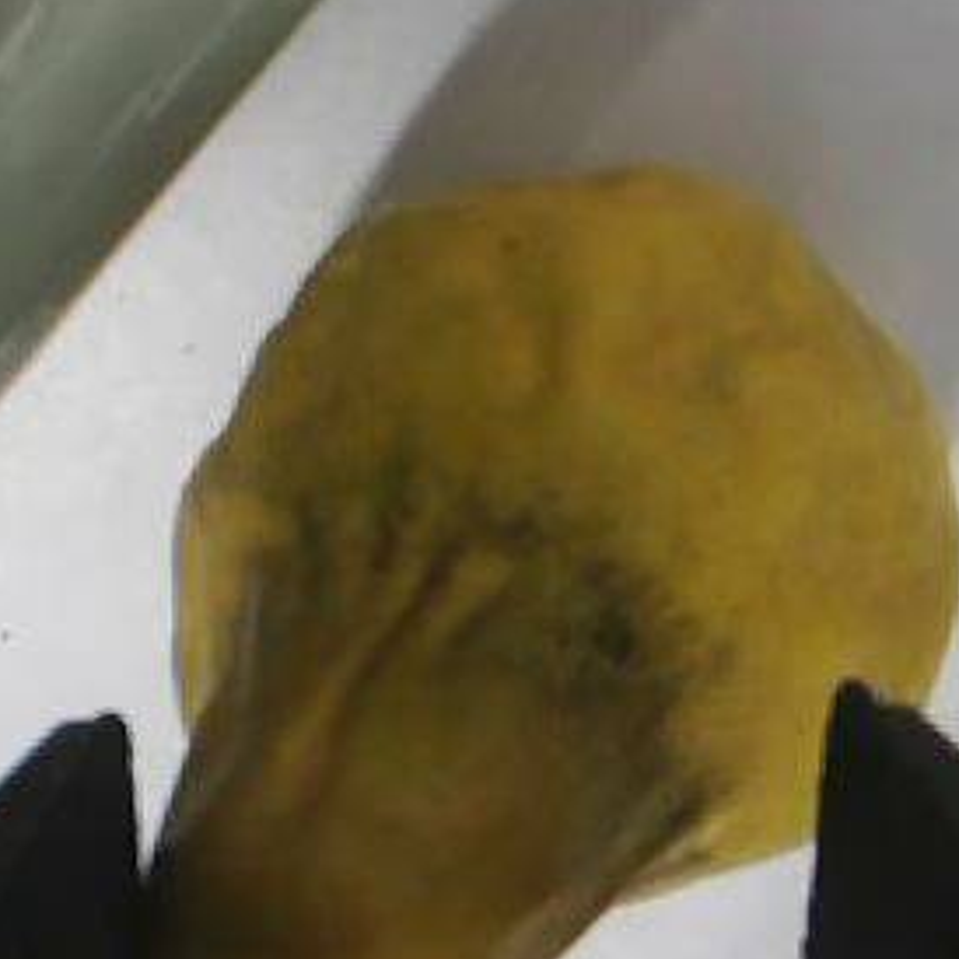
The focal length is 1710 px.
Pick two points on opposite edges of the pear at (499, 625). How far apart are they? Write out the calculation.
Real size ≈ 5.9 cm
Edges: (300, 293), (660, 893)
Size in pixels = √((660 - 300)² + (893 - 293)²) = 700 px
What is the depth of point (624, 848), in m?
0.127
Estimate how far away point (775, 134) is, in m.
0.173
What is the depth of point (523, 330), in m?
0.133
